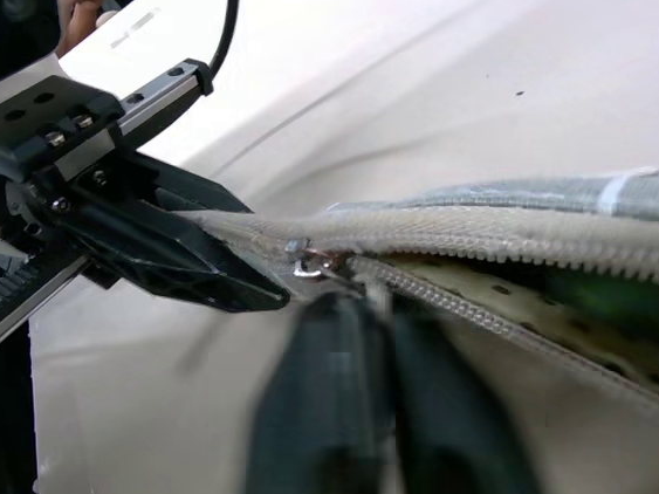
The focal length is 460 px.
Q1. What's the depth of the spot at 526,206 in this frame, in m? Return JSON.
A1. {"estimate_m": 0.070}

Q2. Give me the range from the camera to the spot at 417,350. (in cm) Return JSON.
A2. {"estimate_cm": 6.9}

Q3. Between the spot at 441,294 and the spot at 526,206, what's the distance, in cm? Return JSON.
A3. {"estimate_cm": 1.9}

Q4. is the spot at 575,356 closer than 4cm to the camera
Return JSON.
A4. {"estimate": false}

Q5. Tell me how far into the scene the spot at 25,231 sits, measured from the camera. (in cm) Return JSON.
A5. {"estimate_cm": 13.7}

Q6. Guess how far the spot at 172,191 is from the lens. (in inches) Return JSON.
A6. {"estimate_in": 5.3}

